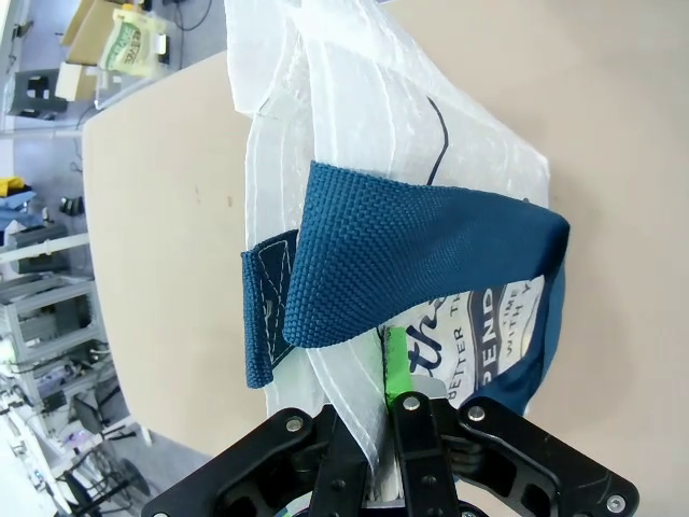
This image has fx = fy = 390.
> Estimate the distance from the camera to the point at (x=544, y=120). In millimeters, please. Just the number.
294
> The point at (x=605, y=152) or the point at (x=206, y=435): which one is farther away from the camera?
point at (x=206, y=435)
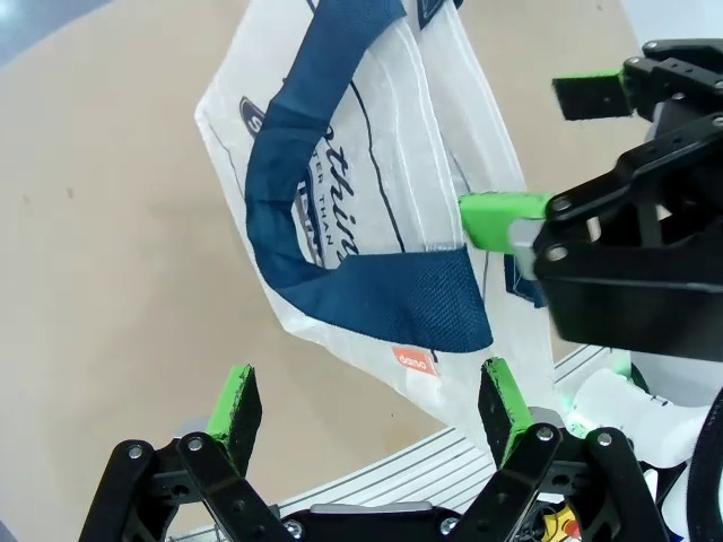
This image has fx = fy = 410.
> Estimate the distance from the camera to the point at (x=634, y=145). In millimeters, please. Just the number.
492
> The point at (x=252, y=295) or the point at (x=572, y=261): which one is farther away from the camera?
point at (x=252, y=295)
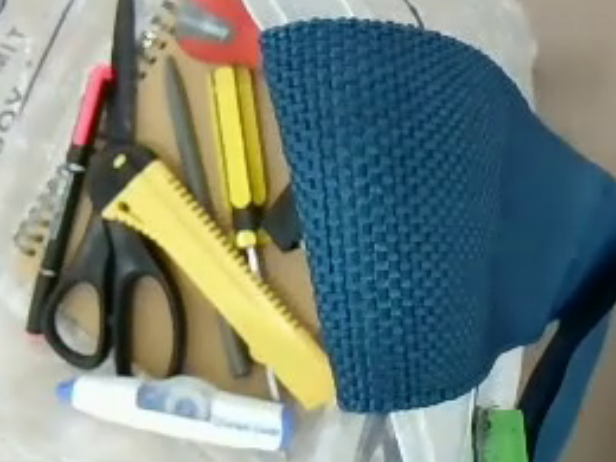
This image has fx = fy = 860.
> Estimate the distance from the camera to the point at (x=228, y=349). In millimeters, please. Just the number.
369
